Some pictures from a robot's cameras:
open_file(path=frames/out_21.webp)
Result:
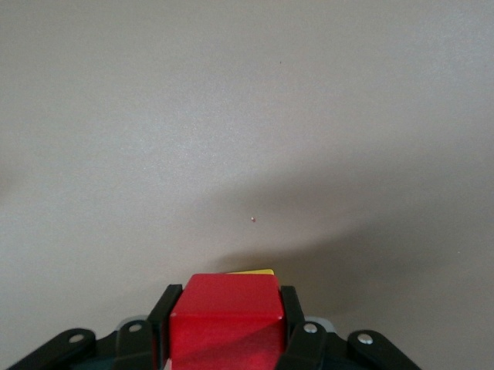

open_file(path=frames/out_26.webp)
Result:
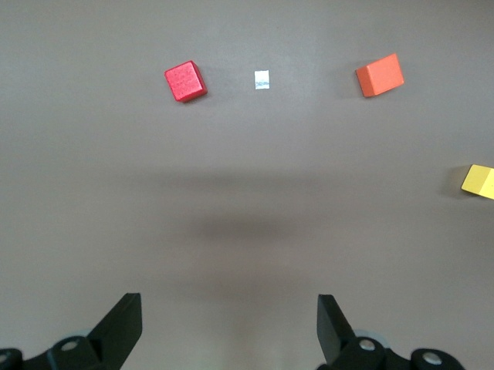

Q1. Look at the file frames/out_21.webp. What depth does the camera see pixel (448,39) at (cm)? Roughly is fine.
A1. 22cm

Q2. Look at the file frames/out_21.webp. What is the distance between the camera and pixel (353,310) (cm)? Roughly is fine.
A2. 24cm

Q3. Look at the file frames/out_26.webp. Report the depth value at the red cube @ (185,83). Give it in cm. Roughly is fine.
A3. 47cm

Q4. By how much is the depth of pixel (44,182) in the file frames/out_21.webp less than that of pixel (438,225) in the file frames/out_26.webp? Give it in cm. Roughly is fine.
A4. 34cm

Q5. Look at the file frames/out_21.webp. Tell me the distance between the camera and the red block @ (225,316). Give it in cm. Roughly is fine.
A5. 12cm

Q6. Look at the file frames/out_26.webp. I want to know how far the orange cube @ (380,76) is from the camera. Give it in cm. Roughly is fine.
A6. 47cm

